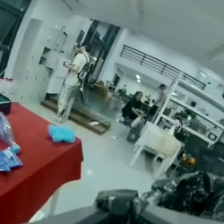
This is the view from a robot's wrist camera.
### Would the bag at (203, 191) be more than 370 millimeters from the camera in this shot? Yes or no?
no

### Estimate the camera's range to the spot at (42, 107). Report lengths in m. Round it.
Maybe 3.23 meters.

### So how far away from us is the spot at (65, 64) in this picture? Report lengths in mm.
Maybe 2625 millimeters.

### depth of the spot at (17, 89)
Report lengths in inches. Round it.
Roughly 107 inches.

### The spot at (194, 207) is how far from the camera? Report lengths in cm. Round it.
Close to 22 centimeters.

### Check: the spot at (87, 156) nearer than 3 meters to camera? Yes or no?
yes

